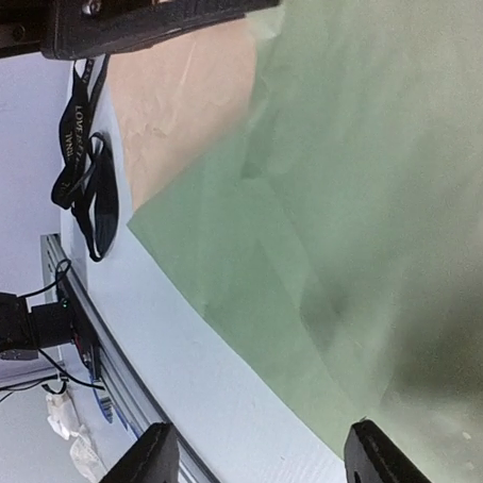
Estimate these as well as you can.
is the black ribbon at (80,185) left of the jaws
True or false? true
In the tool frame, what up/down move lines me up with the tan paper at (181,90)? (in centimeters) 8.6 cm up
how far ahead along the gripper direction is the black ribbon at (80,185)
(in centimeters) 34.9 cm
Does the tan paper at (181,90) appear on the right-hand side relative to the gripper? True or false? false
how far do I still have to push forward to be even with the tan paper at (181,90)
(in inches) 7.4 in
